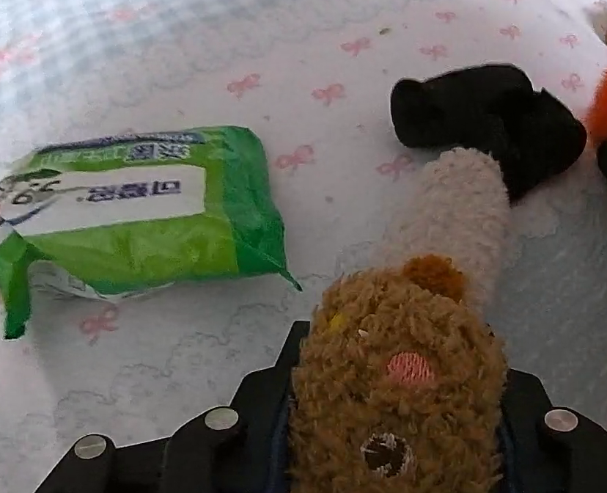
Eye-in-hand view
**Question:** How far is the surface at column 42, row 378 beyond the surface at column 501, row 444 as seen from the camera, in centimetres? Just the number.
**Answer:** 5.0

**Question:** How far is the surface at column 273, row 39 beyond the green wipes pack seen at column 136, row 227 as seen from the camera, in centimetres? Just the number.
**Answer:** 7.8

